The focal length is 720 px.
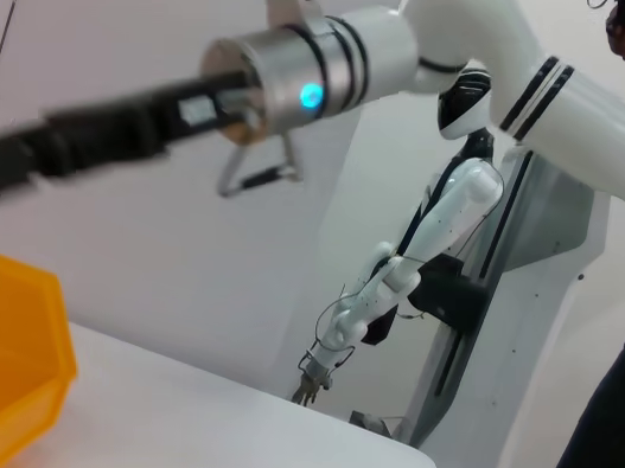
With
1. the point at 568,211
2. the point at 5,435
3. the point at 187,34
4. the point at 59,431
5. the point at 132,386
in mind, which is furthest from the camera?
the point at 568,211

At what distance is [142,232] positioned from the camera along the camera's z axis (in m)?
0.811

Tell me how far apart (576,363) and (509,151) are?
996 millimetres

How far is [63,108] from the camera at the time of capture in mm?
806

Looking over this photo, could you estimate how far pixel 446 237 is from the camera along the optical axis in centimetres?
188.2

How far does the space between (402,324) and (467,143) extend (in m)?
0.724

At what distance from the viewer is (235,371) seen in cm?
82.5

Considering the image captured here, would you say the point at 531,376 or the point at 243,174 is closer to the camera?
the point at 243,174

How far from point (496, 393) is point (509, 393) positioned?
3.4 centimetres

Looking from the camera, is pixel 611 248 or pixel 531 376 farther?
pixel 611 248

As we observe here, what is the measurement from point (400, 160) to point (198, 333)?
5.850 ft

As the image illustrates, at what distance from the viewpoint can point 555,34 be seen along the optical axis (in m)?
2.467

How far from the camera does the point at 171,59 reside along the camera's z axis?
2.593ft

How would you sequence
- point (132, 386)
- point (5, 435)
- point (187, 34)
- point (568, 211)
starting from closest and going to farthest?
1. point (5, 435)
2. point (132, 386)
3. point (187, 34)
4. point (568, 211)

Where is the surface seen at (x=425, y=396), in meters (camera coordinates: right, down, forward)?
(0.323, 0.467, 2.072)

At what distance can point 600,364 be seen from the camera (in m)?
2.744

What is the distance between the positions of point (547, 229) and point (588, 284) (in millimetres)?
892

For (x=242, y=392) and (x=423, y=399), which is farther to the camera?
(x=423, y=399)

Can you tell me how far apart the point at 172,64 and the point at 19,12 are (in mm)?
180

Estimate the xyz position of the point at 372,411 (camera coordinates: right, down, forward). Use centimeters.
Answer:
(21.4, 63.3, 255.7)

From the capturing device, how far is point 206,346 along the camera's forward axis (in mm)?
821

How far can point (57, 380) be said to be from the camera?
18.42 inches

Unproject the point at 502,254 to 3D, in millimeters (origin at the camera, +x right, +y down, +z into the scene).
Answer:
(519, 56, 1996)
